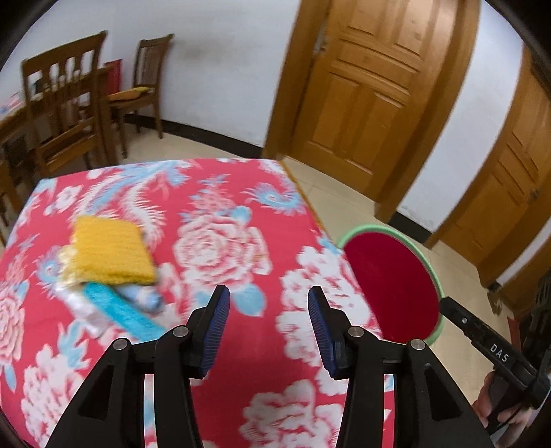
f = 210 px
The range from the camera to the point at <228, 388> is 15 cm.
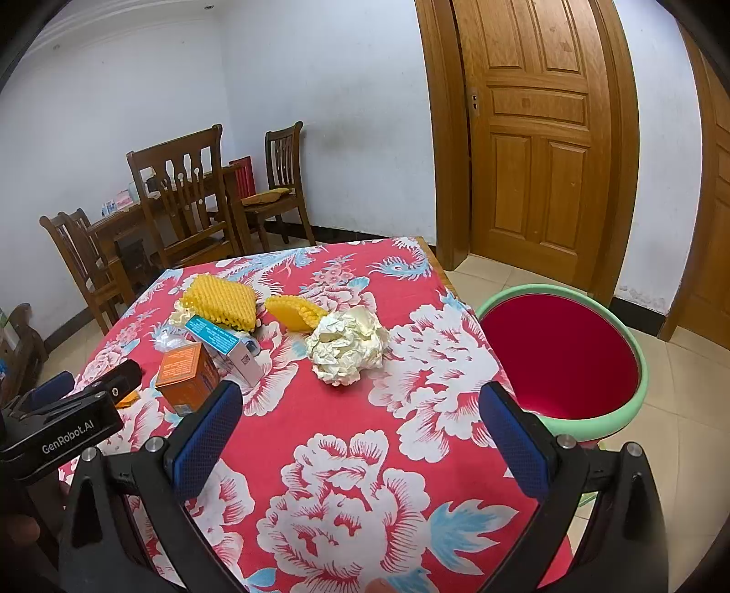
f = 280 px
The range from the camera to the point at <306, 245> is 205 cm.
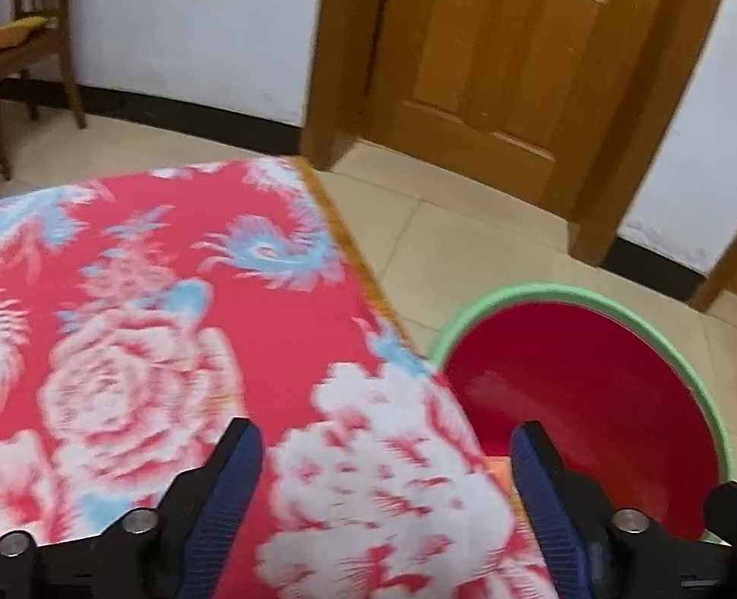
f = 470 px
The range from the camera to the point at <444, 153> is 152 cm.
